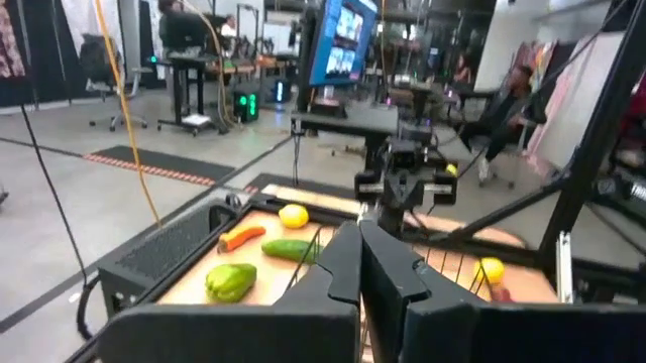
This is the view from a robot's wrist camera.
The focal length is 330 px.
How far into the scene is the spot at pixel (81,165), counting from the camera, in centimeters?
325.1 cm
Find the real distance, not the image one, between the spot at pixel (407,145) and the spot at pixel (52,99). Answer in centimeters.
603.5 cm
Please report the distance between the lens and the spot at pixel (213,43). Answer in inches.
191.7 in
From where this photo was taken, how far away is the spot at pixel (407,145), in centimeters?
63.0 cm
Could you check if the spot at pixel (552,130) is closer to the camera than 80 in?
No
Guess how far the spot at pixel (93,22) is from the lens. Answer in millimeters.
4691 mm
